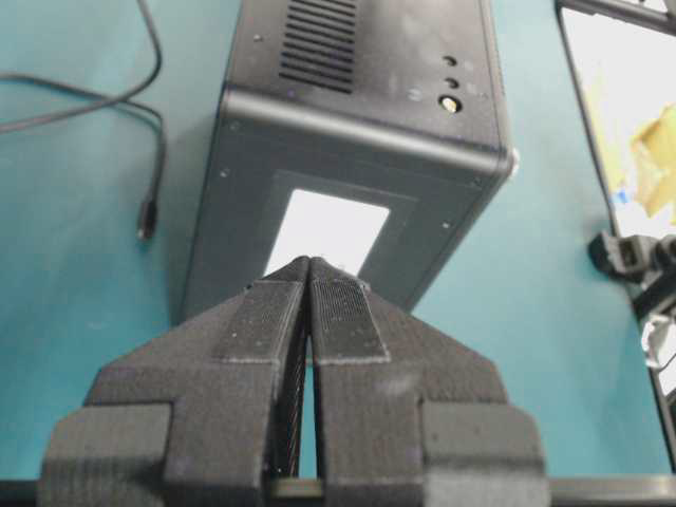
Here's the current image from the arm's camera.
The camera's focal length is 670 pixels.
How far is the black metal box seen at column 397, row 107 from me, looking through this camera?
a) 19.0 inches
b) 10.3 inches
b) 10.3 inches

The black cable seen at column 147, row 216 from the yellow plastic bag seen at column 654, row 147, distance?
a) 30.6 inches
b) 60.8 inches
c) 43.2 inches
b) 60.8 inches

